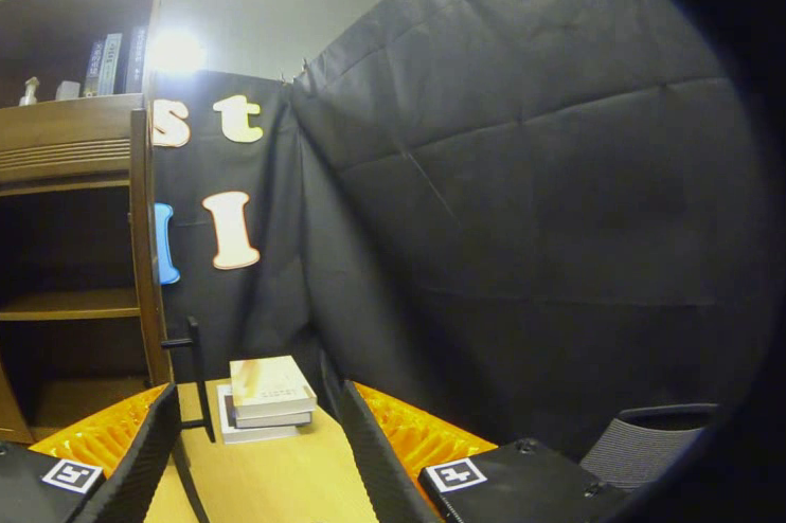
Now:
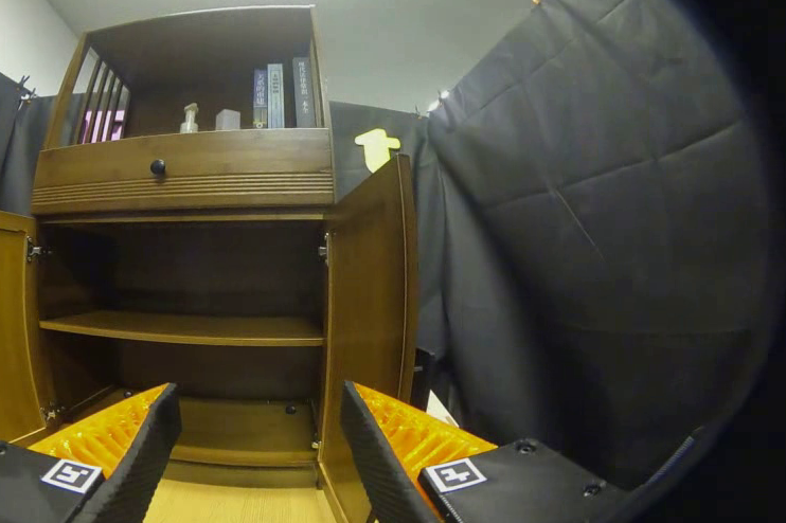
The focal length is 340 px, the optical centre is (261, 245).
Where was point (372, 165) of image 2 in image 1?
[228, 131]
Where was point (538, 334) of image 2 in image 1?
[400, 295]
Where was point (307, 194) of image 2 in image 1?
[112, 160]
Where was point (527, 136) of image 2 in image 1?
[382, 99]
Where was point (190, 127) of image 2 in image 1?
[28, 101]
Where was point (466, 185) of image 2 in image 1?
[323, 149]
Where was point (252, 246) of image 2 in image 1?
[88, 219]
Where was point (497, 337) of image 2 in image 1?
[359, 299]
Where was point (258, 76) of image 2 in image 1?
[97, 47]
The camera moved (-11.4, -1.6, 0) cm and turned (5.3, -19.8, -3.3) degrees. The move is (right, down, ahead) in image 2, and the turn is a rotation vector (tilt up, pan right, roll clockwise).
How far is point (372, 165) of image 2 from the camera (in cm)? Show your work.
Match in image 1: (228, 131)
Lens distortion: too large to triangulate
Depth: about 141.2 cm
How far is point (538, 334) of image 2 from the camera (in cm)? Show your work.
Match in image 1: (400, 295)
Lens distortion: too large to triangulate
Depth: about 65.9 cm
